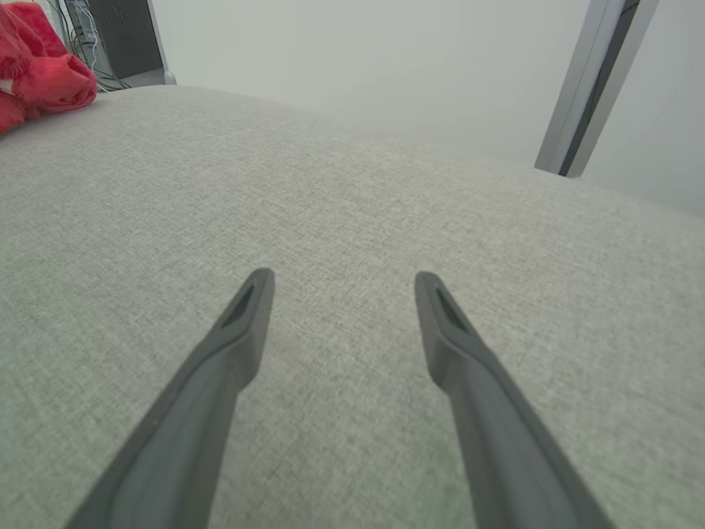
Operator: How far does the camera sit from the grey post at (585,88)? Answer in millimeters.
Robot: 453 mm
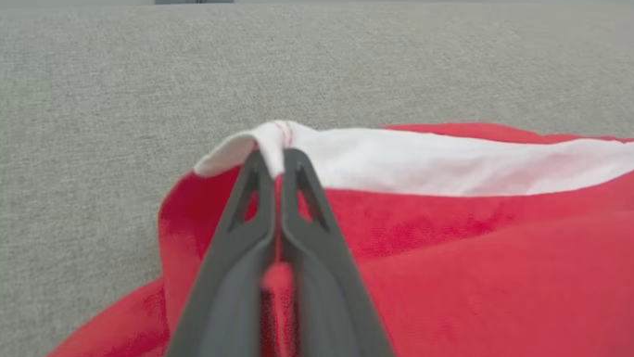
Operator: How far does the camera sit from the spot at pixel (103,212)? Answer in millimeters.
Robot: 168 mm
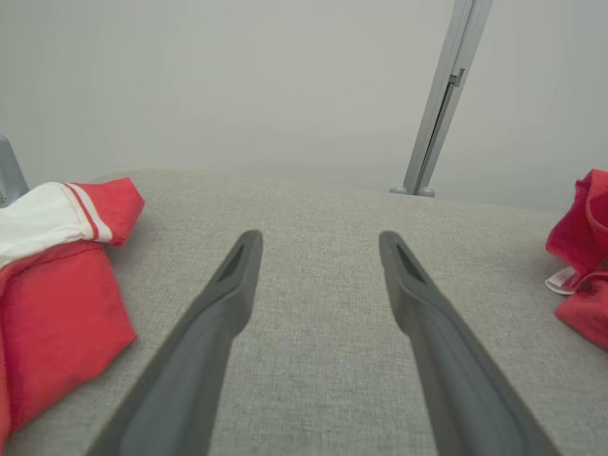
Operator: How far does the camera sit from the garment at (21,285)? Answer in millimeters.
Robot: 184 mm
